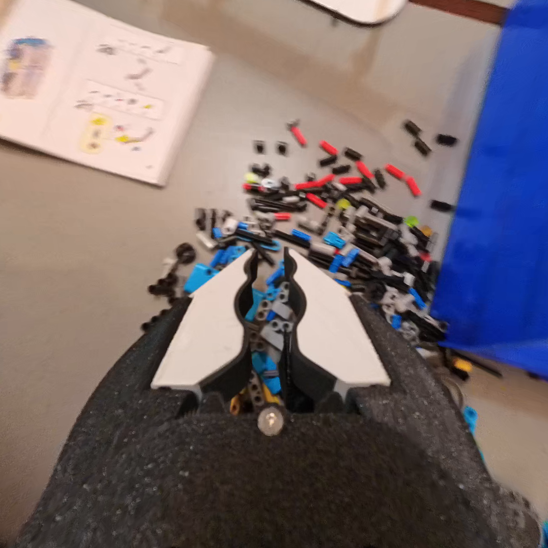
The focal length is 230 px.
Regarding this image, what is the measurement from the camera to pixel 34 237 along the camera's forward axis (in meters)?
0.18

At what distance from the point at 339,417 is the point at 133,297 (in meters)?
0.18

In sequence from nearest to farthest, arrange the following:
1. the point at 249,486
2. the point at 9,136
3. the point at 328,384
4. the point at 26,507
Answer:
1. the point at 249,486
2. the point at 328,384
3. the point at 26,507
4. the point at 9,136

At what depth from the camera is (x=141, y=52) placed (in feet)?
0.65

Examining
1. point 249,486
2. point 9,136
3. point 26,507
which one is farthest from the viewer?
point 9,136

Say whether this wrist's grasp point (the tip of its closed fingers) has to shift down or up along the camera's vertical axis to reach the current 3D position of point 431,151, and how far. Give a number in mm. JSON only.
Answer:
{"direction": "up", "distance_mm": 82}

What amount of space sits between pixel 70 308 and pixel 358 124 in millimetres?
271

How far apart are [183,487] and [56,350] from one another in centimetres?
19.9

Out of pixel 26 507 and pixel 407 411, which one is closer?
pixel 407 411

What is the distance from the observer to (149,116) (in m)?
0.19

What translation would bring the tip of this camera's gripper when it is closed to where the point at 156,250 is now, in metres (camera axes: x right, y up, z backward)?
(-0.092, 0.004, -0.029)

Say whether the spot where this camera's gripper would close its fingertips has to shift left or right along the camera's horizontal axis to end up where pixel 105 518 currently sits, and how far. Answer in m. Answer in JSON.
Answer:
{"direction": "left", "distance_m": 0.028}

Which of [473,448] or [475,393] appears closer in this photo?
[473,448]

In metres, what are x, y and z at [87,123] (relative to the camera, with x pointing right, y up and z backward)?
(-0.155, 0.124, -0.190)

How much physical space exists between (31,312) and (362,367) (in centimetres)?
24.0

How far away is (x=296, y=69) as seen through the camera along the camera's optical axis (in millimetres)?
196

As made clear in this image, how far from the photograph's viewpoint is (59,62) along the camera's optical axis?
190 mm

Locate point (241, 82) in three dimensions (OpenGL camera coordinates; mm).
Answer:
(-28, 164, -196)

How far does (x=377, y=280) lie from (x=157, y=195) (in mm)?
183

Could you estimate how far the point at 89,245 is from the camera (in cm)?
18.3

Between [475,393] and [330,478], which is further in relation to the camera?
[475,393]

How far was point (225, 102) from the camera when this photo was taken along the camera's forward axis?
7.65 inches

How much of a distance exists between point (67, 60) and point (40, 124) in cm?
5.8

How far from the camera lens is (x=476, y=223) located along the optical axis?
0.475ft

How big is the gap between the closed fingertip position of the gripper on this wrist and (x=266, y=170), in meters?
0.07

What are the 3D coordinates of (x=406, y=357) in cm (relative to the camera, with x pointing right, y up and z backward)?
(4.0, -2.5, -7.0)

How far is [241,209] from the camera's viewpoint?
0.18m
